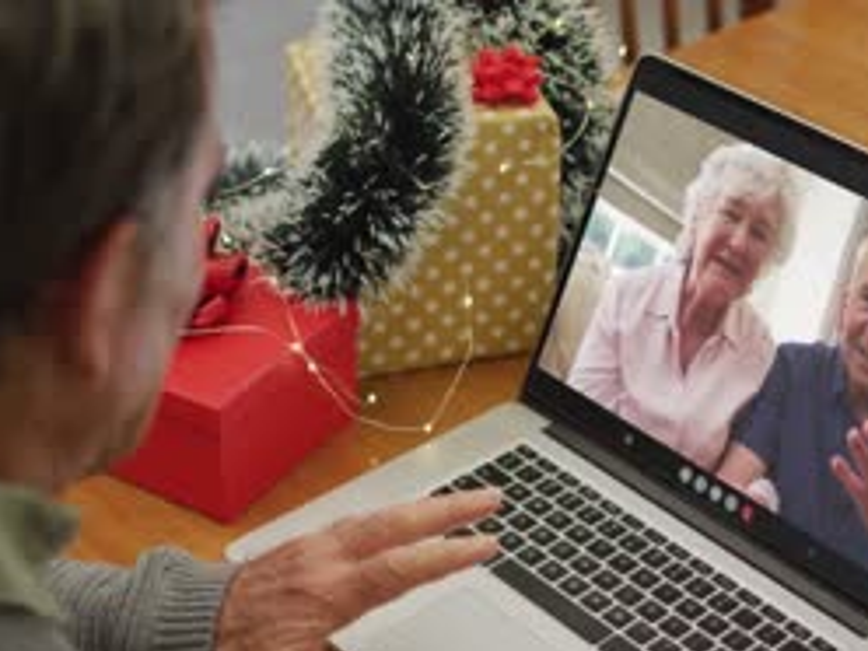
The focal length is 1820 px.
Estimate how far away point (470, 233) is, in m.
1.29
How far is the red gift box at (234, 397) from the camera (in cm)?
117.3
